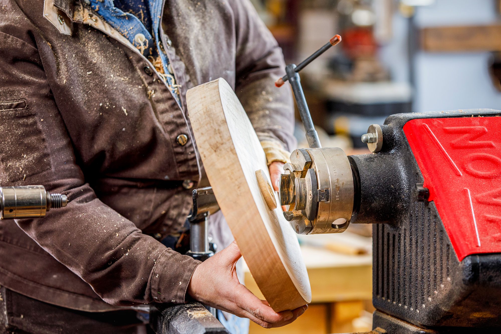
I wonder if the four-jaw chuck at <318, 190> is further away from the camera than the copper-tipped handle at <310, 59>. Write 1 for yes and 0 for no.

0

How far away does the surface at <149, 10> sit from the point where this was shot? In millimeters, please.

approx. 1012mm

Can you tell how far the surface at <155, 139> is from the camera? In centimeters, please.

approx. 99.5cm

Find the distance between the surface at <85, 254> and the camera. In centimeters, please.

approx. 88.0cm

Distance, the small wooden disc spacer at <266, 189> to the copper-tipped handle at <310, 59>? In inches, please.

approx. 9.2in

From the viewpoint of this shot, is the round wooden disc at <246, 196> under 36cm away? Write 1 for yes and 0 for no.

0

